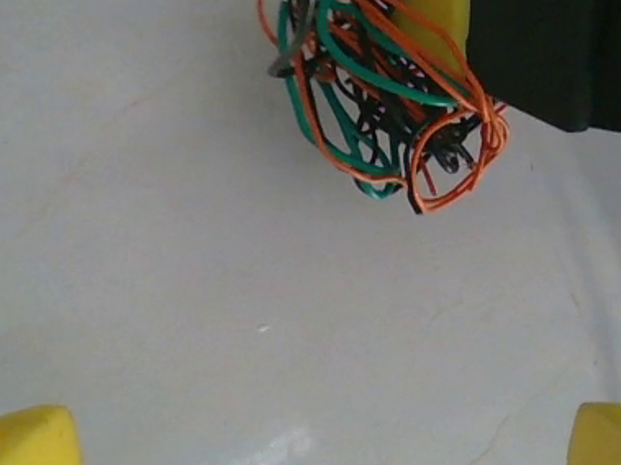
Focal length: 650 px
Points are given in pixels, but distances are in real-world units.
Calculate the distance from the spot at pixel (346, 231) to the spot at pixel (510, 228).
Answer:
10.0 cm
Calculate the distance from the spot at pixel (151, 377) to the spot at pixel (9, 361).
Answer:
4.2 cm
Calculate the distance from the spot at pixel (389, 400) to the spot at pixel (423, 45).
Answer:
14.2 cm
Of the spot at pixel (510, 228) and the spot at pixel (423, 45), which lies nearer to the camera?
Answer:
The spot at pixel (423, 45) is the nearer one.
